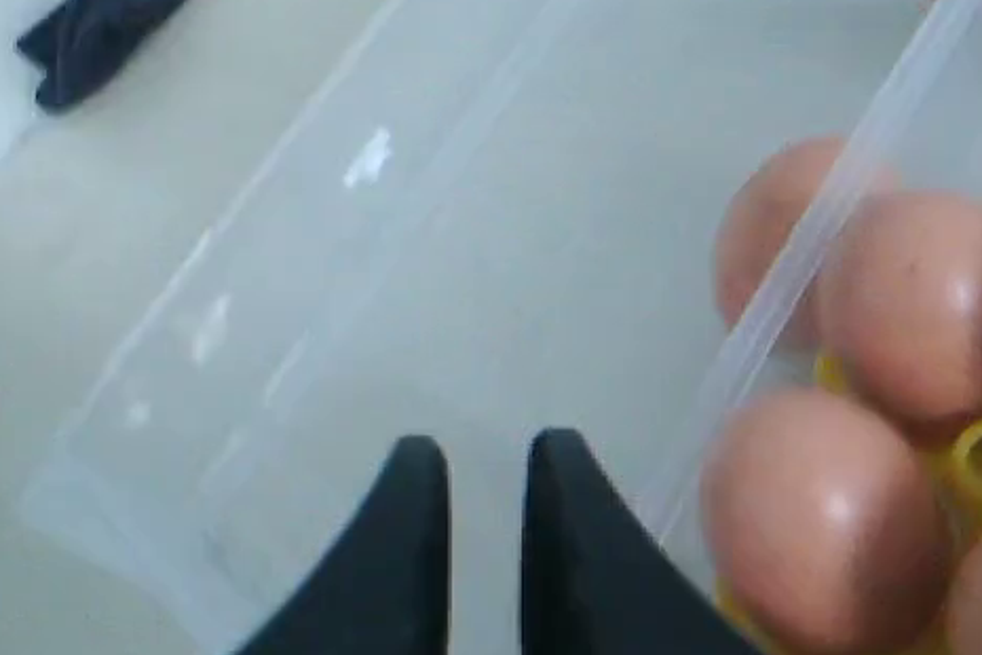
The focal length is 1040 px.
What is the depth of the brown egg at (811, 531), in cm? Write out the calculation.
Actual size ≈ 4.2 cm
Opposite edges: (720, 577), (926, 474)
Size in pixels = √((926 − 720)² + (577 − 474)²) = 230 px
Depth = focal length × actual size ÷ size in pixels = 1040 × 4.2 ÷ 230 = 19.0 cm
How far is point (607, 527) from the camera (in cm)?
9.3
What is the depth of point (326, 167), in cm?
43.3
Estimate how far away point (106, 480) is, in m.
0.389
